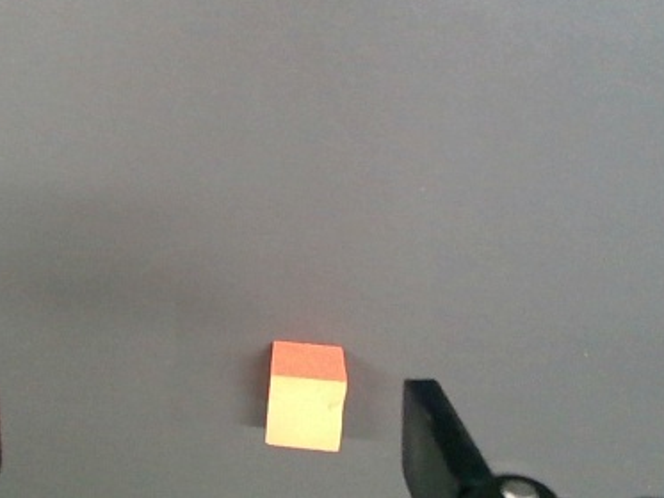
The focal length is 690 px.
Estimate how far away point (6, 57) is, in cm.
57.3
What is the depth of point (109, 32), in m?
0.561
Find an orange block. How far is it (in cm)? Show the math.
Location: (308, 372)
Edge pixels: (302, 447), (311, 346)
Size in pixels = √((311 - 302)² + (447 - 346)²) = 101 px
True size ≈ 8.0 cm
Depth = focal length × true size / size in pixels = 690 × 8.0 / 101 = 54.7 cm
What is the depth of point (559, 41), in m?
0.532
